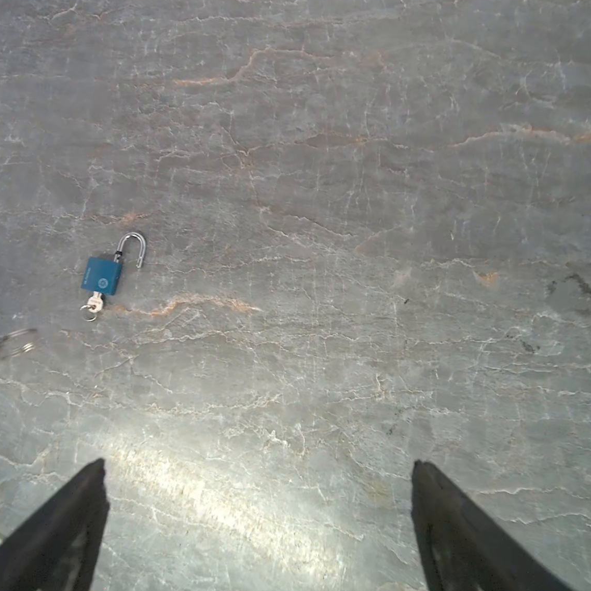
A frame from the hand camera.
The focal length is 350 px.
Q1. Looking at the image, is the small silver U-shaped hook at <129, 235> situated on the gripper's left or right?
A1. Left, that's it.

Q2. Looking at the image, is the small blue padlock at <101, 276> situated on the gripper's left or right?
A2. Left, that's it.

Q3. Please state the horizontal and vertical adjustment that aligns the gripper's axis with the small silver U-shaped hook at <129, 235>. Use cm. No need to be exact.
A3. Shift 14 cm left and 5 cm down.

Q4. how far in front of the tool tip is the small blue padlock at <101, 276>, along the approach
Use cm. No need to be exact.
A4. 29 cm.

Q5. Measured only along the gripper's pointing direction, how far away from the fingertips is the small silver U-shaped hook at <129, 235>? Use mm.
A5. 316 mm or so.

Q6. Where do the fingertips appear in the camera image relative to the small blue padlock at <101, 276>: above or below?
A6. In the camera image, the fingertips are below the small blue padlock at <101, 276>.

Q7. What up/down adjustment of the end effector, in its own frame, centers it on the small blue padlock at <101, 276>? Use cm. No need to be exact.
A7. You'd move 8 cm down.

